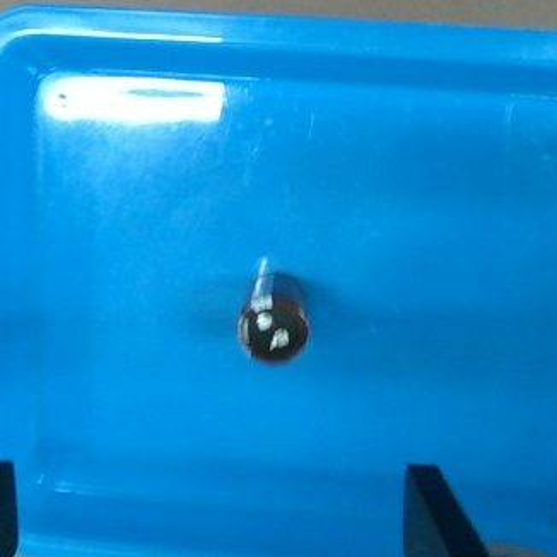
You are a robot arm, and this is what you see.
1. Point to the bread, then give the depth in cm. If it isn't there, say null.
null
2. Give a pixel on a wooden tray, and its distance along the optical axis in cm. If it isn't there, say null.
null
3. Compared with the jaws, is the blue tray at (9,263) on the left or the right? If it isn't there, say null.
Left.
